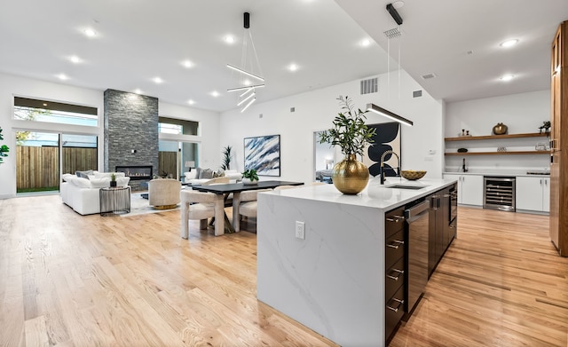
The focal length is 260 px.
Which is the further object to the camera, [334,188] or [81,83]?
[81,83]

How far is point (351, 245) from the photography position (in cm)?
147

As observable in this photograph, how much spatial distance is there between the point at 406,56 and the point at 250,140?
755 cm

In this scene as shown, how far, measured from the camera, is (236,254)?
10.1 feet

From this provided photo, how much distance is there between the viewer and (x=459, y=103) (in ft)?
21.6

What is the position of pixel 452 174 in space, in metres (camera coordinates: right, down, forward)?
(4.03, 0.02, 6.22)

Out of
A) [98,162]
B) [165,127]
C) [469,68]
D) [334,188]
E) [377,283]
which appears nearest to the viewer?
[377,283]

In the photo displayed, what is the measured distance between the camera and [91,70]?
271 inches

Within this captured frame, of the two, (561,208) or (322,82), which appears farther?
(322,82)

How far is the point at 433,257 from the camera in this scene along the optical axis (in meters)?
2.39

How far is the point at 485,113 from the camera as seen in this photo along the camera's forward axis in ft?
20.5

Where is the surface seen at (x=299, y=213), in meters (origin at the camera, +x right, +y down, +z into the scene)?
(0.10, 0.26, 1.70)

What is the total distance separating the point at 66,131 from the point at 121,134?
155cm

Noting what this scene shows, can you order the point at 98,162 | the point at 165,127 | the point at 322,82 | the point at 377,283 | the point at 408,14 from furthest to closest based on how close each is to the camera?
the point at 165,127 → the point at 98,162 → the point at 322,82 → the point at 408,14 → the point at 377,283

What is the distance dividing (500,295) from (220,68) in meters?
6.73

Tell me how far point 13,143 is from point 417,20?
1038 cm

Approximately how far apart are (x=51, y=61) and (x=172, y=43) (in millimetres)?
3573

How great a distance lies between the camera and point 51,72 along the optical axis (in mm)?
7074

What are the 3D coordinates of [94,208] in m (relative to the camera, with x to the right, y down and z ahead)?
(-3.88, 0.73, 5.32)

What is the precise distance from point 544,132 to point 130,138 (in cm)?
1145

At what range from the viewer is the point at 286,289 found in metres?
1.81

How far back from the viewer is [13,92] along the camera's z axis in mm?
7391

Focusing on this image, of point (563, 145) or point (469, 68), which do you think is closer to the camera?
point (563, 145)
